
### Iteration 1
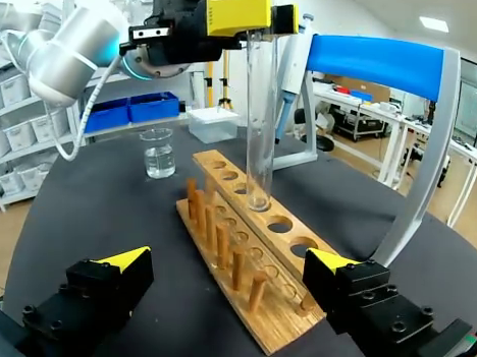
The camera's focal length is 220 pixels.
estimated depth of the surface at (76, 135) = 1.376 metres
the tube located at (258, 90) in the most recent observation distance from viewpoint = 0.133 metres

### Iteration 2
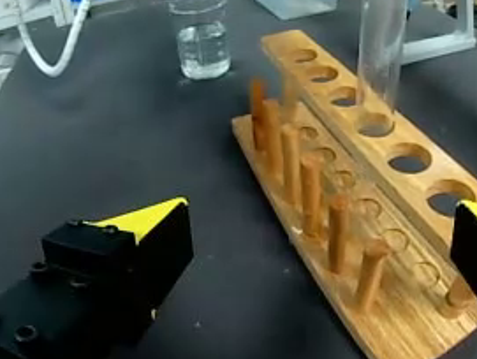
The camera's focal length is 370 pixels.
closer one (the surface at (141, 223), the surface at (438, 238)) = the surface at (141, 223)

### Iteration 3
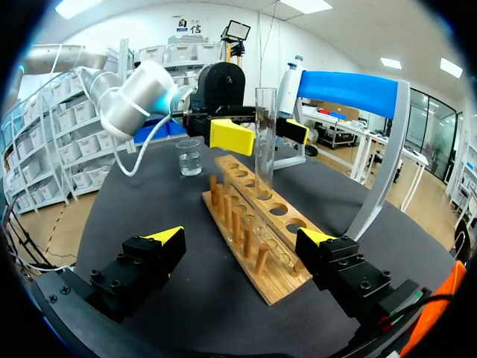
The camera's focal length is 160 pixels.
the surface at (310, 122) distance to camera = 3.011 metres

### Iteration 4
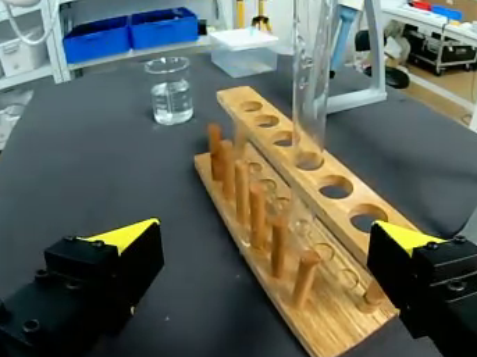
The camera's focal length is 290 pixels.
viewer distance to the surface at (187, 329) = 0.187 metres
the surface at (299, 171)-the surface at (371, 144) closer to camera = the surface at (299, 171)
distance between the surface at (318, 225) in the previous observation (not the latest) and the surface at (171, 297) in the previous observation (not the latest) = 0.258 metres
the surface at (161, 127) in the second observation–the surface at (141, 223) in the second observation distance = 0.264 metres
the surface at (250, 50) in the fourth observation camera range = 0.514 metres
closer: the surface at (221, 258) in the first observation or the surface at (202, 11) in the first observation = the surface at (202, 11) in the first observation
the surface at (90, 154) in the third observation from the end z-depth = 0.333 metres
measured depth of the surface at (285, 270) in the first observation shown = 0.211 metres
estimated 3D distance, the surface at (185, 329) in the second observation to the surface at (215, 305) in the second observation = 0.024 metres
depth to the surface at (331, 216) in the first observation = 0.308 metres
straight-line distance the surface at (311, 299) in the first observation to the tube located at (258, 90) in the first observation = 0.162 metres
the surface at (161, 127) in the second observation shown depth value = 0.349 metres
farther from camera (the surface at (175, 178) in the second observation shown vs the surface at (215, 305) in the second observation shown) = the surface at (175, 178) in the second observation shown
